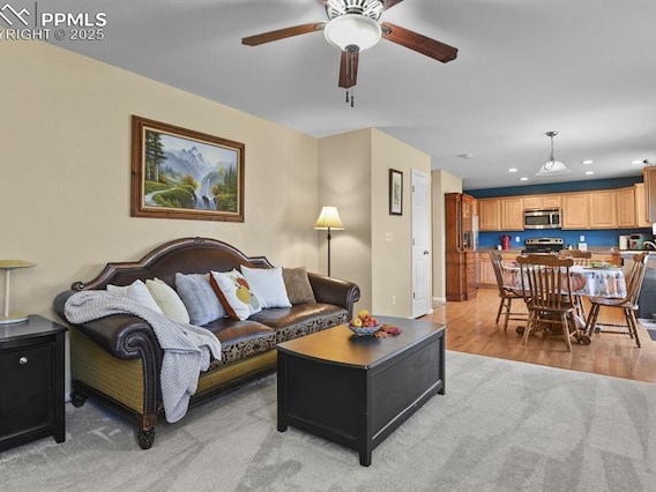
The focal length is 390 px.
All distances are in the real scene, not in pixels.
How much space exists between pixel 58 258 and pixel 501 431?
10.1 ft

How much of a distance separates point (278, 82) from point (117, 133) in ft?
4.47

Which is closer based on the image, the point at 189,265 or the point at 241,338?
the point at 241,338

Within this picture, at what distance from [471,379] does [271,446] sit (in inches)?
67.7

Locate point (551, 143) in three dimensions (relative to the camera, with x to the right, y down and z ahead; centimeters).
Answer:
(302, -138, 523)

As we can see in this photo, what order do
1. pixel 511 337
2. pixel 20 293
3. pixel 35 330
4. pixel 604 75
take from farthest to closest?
pixel 511 337
pixel 604 75
pixel 20 293
pixel 35 330

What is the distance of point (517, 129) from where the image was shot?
4.67 metres

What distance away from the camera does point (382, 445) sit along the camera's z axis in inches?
80.7

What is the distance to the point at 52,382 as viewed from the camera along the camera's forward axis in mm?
2115

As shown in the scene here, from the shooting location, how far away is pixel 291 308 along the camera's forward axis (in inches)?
136

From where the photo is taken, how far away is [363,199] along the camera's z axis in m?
4.62

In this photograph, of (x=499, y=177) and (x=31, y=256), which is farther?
(x=499, y=177)

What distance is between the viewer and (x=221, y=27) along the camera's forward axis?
2.50 m

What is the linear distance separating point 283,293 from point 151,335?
1.62 metres

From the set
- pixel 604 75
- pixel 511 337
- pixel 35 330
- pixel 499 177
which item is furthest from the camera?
pixel 499 177

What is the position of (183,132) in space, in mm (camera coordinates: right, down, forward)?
(-1293, -1016, 3490)

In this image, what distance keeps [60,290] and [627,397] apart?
3.98 m

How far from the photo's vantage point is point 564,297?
14.0 feet

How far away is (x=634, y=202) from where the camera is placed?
7466mm

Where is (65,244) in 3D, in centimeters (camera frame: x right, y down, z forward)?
(-186, -1, 278)

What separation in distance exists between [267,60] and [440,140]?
2.92m

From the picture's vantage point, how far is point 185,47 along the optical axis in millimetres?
2759

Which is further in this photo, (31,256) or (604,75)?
(604,75)
